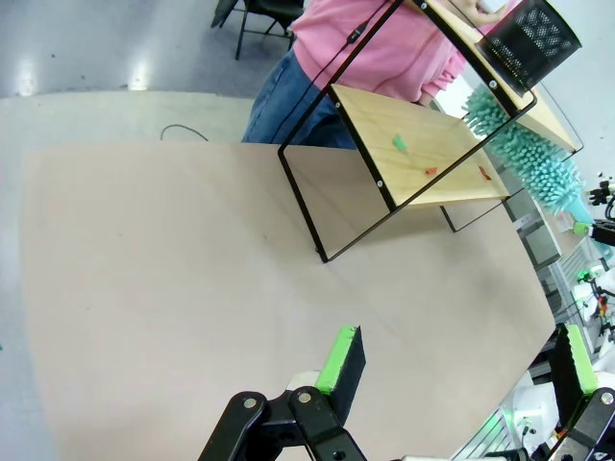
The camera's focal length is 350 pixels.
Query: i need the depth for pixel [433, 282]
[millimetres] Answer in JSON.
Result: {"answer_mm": 617}
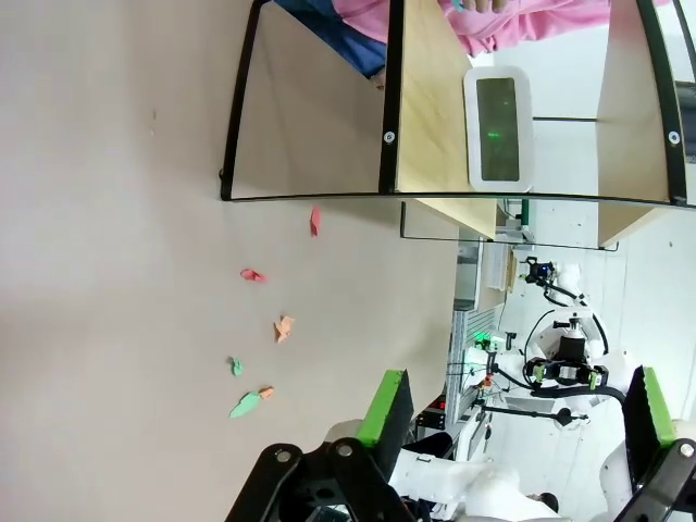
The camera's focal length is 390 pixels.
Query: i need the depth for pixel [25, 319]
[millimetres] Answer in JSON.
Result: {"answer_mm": 194}
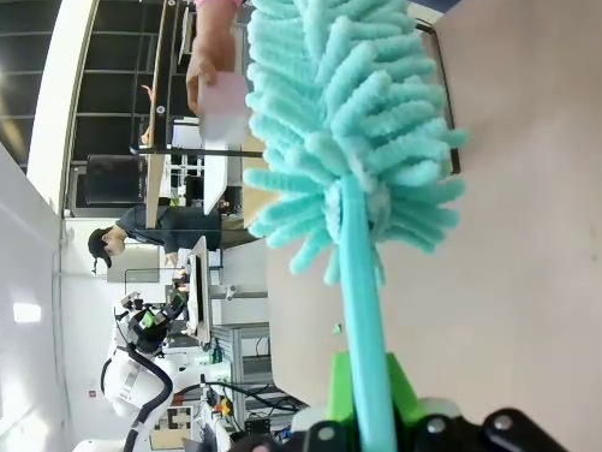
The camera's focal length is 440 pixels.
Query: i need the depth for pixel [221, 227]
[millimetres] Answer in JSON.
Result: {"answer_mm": 2623}
